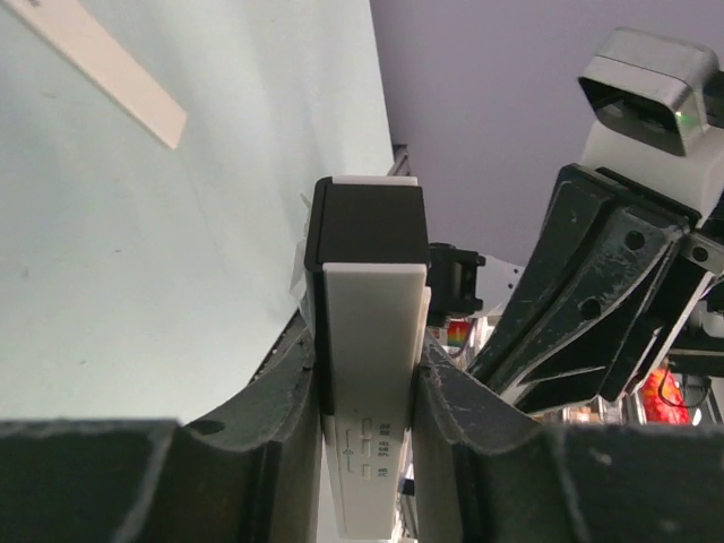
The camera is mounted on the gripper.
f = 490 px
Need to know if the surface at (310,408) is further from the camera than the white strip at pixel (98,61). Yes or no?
No.
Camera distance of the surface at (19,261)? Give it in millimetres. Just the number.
224
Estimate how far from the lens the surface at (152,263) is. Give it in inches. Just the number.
11.8
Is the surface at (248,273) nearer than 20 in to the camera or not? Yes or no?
Yes.
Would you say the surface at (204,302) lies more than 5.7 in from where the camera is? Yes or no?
Yes.
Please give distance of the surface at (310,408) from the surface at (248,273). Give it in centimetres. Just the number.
31.2
